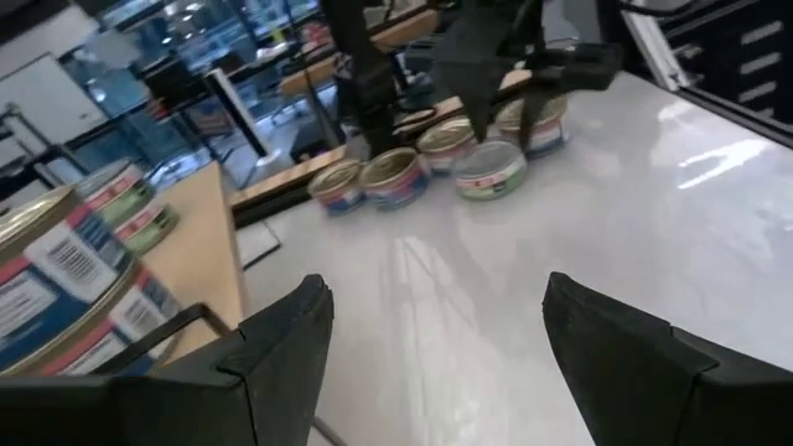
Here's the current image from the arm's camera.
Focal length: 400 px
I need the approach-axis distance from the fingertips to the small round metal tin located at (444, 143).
~425 mm
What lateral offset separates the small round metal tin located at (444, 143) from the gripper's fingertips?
right by 44 mm
